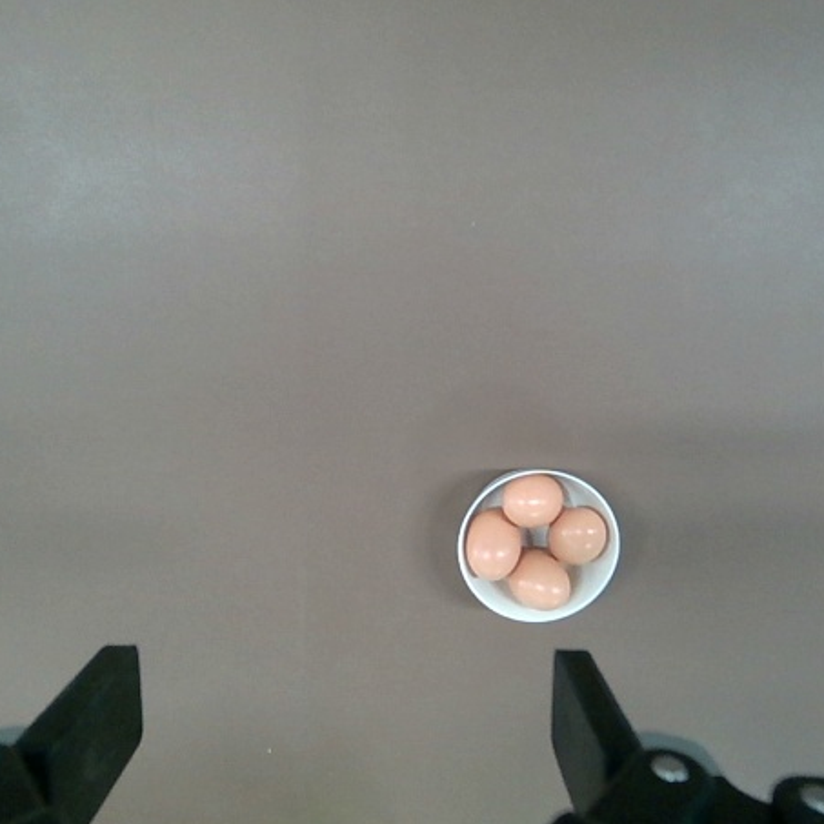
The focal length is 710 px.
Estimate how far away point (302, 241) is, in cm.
52.5
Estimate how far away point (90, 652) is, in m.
0.589
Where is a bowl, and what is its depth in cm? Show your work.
Location: (590, 577)
Edge pixels: (457, 545), (619, 545)
Apparent span = 619 - 457 = 162 px
Actual span ≈ 12.1 cm
Distance from the camera = focal length * actual span / apparent span = 710 * 12.1 / 162 = 53.0 cm
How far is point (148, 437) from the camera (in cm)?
55.5
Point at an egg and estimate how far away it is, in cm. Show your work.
Location: (537, 582)
Edge pixels: (519, 562), (562, 604)
Apparent span = sqrt((562 - 519)^2 + (604 - 562)^2) = 60 px
Actual span ≈ 4.3 cm
Distance from the camera = focal length * actual span / apparent span = 710 * 4.3 / 60 = 50.9 cm
